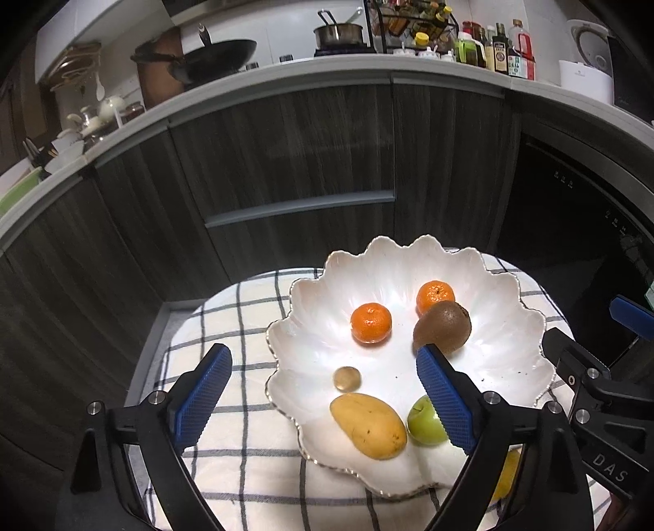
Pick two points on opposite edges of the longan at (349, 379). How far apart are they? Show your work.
Physical size ≈ 2.8 cm
Edges: (332, 379), (361, 379)
Size in the image = 361 - 332 = 29 px
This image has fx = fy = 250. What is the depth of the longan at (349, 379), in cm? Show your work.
Depth = focal length · physical size / size in the image = 250 · 2.8 / 29 = 24.1 cm
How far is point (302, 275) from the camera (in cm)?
39.0
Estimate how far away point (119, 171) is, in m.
0.547
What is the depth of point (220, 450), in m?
0.203
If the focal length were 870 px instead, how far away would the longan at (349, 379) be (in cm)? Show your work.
Depth = focal length · physical size / size in the image = 870 · 2.8 / 29 = 84.0 cm
